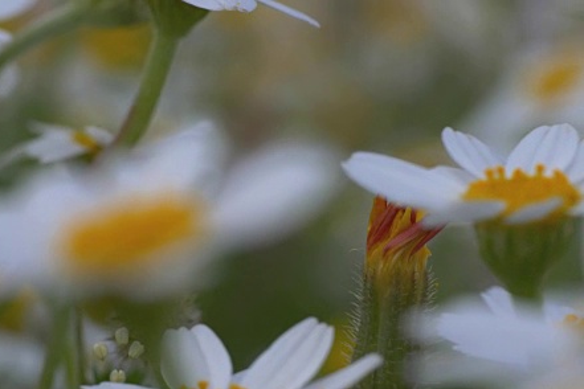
I'm trying to figure out if the yellow pollen disc at pixel (130, 233) or the thin green stalk at pixel (148, 89) is closer to the camera. Which?
Answer:
yellow pollen disc
Find the true width of the thin green stalk at pixel (148, 89). (Unit: centimetres)
Answer:
0.2
depth of the out-of-focus daisy at pixel (133, 220)
(Unit: centimetres)
Answer:
12.9
